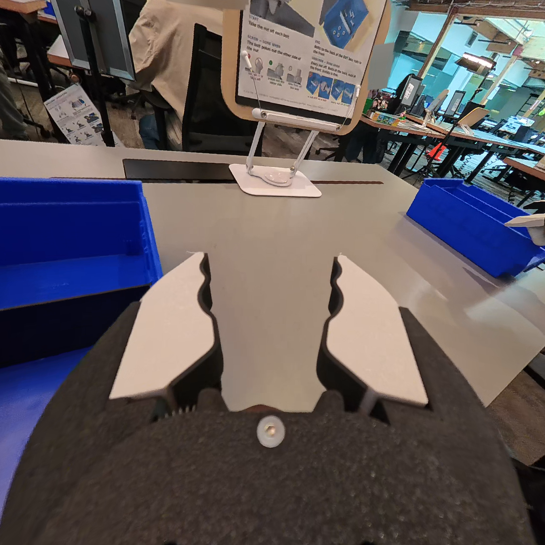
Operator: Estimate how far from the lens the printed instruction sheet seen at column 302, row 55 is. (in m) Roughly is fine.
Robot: 0.43 m
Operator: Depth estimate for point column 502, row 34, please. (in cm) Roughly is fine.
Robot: 487 cm
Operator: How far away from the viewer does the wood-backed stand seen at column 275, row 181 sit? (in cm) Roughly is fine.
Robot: 60 cm
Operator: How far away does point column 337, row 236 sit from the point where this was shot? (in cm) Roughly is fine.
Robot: 50 cm
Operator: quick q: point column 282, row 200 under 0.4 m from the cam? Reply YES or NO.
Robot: NO
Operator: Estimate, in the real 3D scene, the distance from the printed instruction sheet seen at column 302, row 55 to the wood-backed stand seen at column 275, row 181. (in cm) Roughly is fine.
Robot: 24 cm
